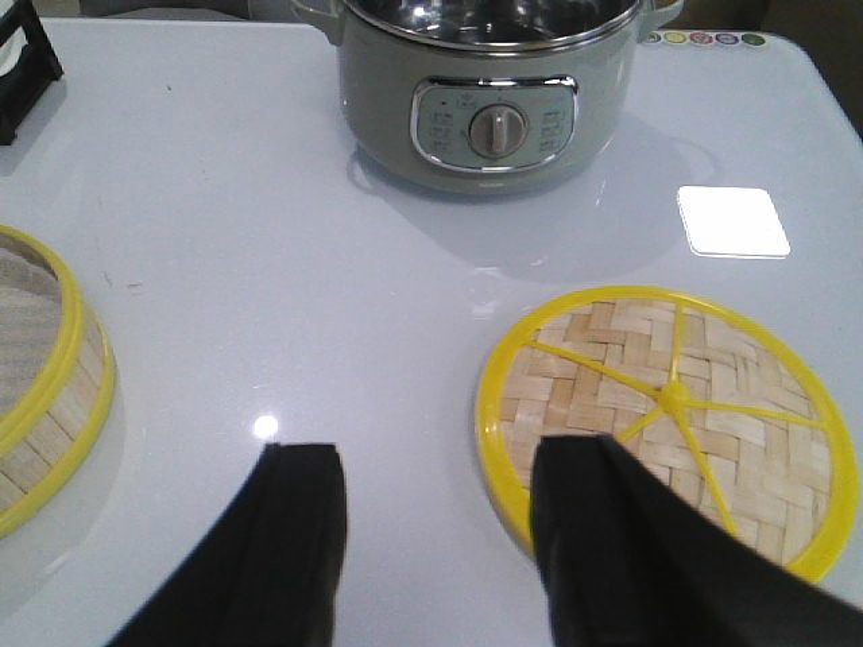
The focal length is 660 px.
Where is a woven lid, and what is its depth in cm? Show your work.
Position in the image: (661, 370)
Edge pixels: (477, 405), (850, 446)
Size in pixels = √((850 − 477)² + (446 − 405)²) = 375 px
Actual size ≈ 21.9 cm
Depth = focal length × actual size ÷ size in pixels = 660 × 21.9 ÷ 375 = 38.5 cm
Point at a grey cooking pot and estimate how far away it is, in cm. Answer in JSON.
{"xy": [472, 95], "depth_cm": 46.1}
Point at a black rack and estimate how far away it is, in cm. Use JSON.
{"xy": [37, 68], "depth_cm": 64.4}
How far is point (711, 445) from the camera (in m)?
0.373
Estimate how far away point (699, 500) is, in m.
0.357
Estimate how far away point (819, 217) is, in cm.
55.1
